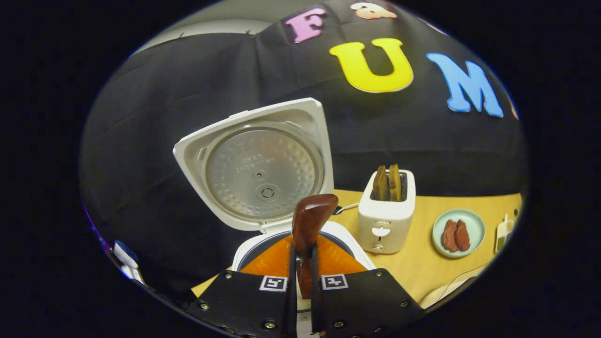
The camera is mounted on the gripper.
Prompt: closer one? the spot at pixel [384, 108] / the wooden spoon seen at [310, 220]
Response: the wooden spoon seen at [310, 220]

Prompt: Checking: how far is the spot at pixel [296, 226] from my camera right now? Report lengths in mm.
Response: 101 mm

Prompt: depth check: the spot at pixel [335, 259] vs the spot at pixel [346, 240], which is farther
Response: the spot at pixel [346, 240]

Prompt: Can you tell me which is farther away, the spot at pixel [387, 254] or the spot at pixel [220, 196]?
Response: the spot at pixel [387, 254]

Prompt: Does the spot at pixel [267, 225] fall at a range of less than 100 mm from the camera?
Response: no

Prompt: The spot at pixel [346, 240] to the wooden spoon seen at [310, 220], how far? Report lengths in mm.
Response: 173 mm

